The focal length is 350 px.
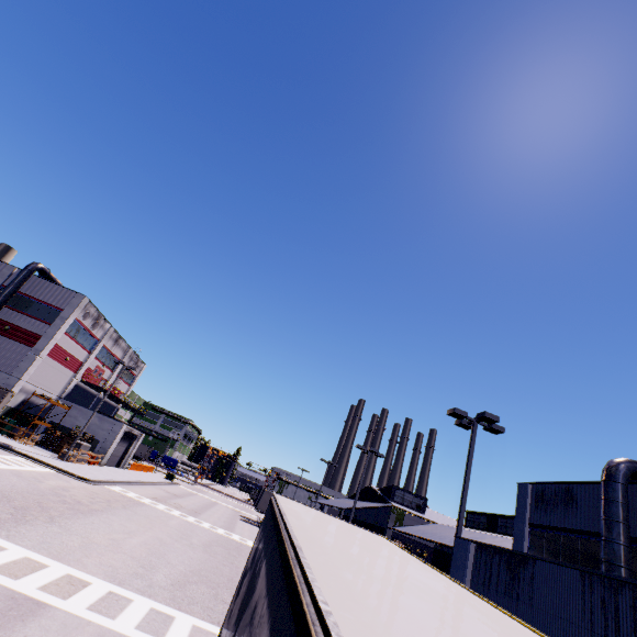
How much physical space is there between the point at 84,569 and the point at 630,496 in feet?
73.6

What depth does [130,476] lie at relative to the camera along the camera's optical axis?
41080 mm

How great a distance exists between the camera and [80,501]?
67.3 feet

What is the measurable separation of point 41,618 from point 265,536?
703 centimetres

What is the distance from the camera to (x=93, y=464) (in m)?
37.3

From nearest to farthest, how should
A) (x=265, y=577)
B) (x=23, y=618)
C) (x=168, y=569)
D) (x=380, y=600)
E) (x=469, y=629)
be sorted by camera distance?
(x=380, y=600) < (x=469, y=629) < (x=265, y=577) < (x=23, y=618) < (x=168, y=569)

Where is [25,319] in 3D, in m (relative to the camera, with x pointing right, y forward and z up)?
(-30.03, 35.98, -0.16)

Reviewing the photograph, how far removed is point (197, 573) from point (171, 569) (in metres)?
1.39

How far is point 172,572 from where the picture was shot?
14.7 m

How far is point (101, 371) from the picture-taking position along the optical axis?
4710 cm

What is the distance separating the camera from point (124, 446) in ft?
145

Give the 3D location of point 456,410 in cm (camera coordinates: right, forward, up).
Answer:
(606, 1535, -407)

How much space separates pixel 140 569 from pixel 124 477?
29222mm

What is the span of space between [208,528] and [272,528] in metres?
29.3

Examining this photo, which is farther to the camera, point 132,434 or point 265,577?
point 132,434

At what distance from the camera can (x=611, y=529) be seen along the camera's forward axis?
583 inches

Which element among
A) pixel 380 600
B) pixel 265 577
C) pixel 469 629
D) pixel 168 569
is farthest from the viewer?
pixel 168 569

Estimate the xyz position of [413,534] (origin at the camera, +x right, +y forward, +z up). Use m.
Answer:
(9.77, 35.55, -22.28)

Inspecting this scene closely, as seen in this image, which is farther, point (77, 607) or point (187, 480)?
point (187, 480)

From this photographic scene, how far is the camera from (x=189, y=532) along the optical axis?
2440cm

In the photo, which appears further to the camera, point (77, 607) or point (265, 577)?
point (77, 607)

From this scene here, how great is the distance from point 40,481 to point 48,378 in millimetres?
20406

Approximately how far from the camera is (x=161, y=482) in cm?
4957
